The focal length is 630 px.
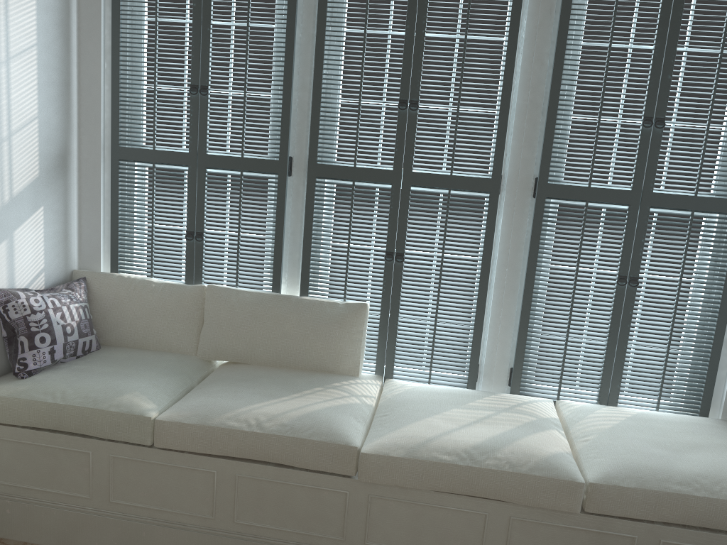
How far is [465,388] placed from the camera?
9.64 ft

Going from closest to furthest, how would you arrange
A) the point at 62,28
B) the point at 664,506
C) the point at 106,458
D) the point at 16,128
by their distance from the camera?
the point at 664,506 < the point at 106,458 < the point at 16,128 < the point at 62,28

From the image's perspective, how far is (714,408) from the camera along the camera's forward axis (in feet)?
9.28

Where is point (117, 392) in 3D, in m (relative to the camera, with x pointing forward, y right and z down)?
(2.47, -0.96, 0.47)

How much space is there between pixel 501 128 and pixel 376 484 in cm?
155

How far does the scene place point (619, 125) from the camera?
270 cm

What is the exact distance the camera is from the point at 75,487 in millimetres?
2461

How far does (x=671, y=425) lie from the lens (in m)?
2.58

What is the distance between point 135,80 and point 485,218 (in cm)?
172

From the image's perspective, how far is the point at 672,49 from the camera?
2.55 m

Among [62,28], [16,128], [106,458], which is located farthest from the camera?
[62,28]

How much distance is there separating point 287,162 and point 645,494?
1.95 m

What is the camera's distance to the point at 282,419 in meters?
2.36

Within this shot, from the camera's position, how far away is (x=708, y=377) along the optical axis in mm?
2753

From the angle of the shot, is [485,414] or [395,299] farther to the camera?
[395,299]

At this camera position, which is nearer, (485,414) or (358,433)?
(358,433)

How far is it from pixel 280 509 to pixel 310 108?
1715 millimetres

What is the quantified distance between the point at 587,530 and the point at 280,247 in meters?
1.72

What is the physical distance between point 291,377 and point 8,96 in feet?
5.33

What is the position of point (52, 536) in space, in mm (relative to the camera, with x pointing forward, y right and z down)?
(2509, -1238, 1054)

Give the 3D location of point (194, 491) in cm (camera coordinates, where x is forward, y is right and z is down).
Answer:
(238, -64, 83)

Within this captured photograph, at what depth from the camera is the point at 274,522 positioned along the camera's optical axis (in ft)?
7.74

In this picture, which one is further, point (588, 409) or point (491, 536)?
point (588, 409)
